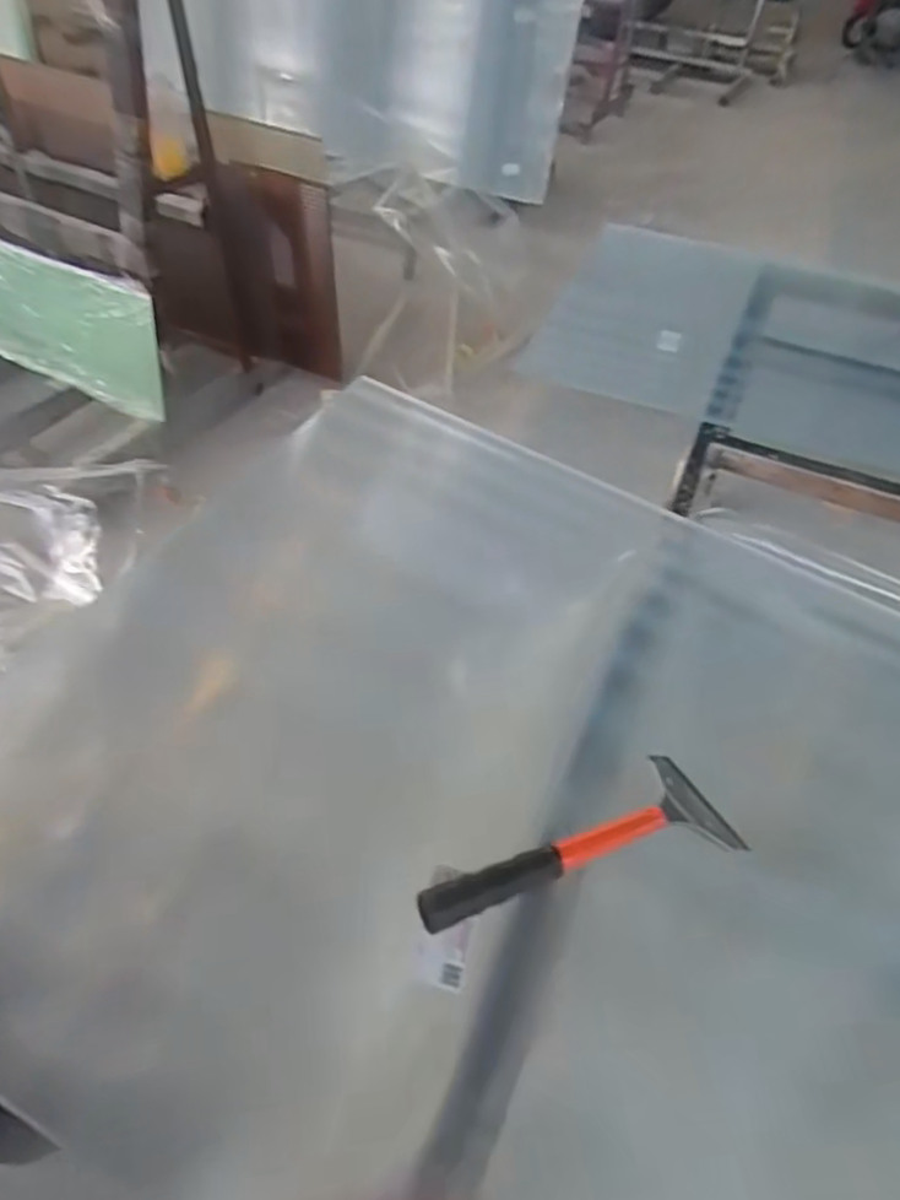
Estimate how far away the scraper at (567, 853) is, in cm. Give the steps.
Edge pixels: (416, 901), (725, 818)
Physical size ~ 24.1 cm
Apparent size = sqrt((725 - 416)**2 + (901 - 818)**2) = 320 px
Focal length ~ 720 px
Depth = focal length * physical size / apparent size = 720 * 24.1 / 320 = 54.2 cm
